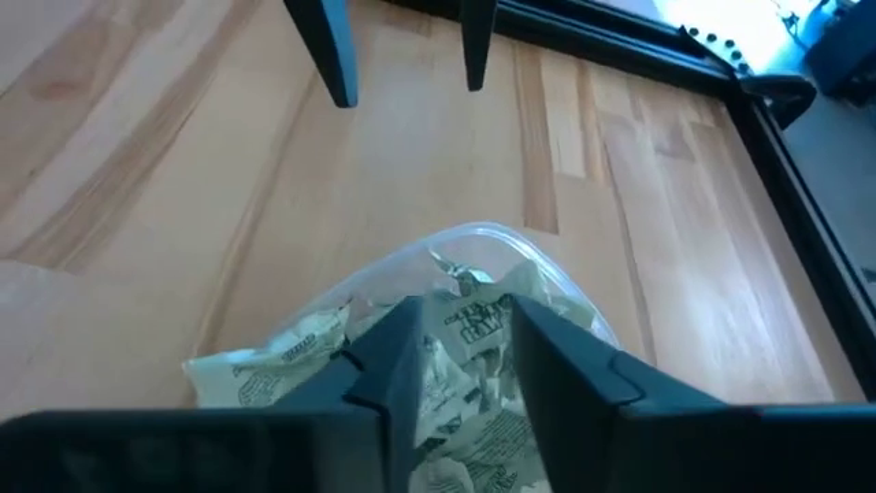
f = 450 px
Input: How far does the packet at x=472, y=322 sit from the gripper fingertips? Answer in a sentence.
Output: The Euclidean distance from the gripper fingertips to the packet at x=472, y=322 is 51 millimetres.
